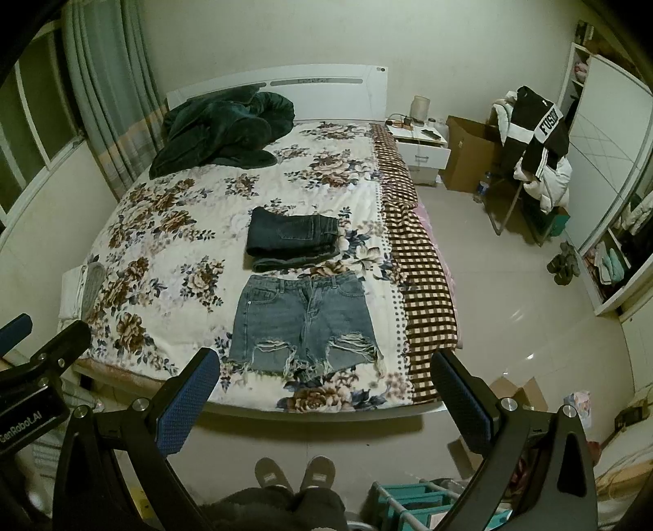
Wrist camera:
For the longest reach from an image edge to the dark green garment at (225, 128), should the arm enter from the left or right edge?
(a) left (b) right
b
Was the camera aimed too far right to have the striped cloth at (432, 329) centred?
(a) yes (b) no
b
